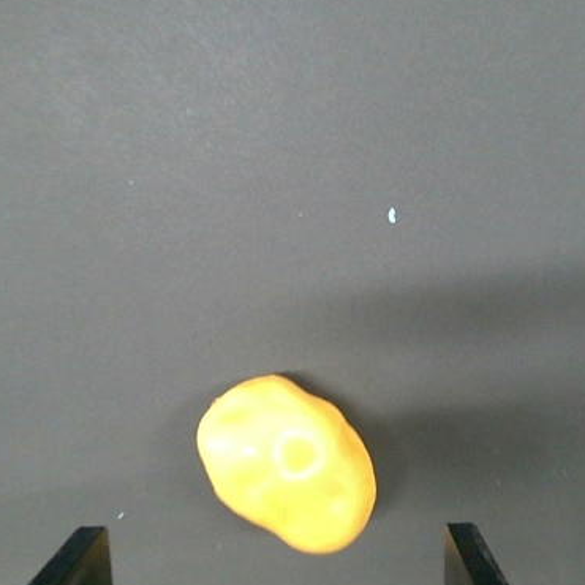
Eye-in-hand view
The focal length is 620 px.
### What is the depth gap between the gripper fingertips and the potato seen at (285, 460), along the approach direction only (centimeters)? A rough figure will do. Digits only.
11

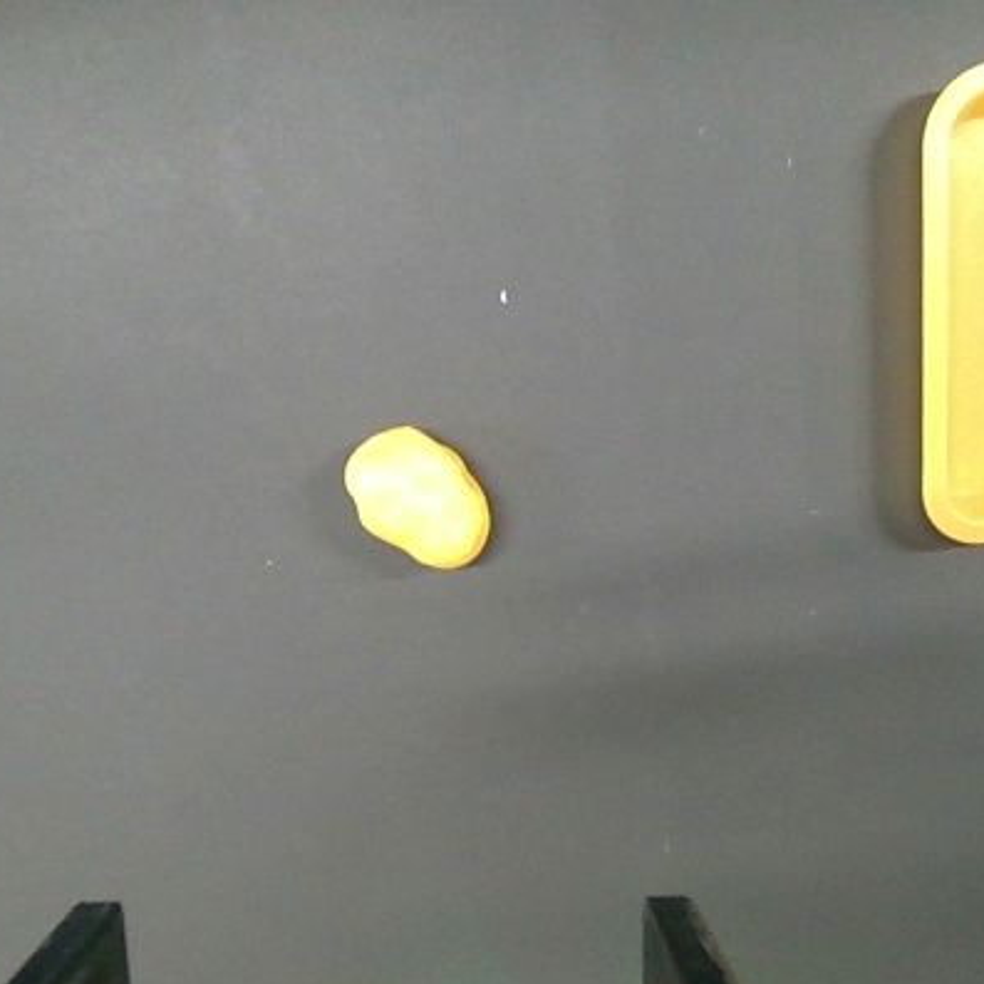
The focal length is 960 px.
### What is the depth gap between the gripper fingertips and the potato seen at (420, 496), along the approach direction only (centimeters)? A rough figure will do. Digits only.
40

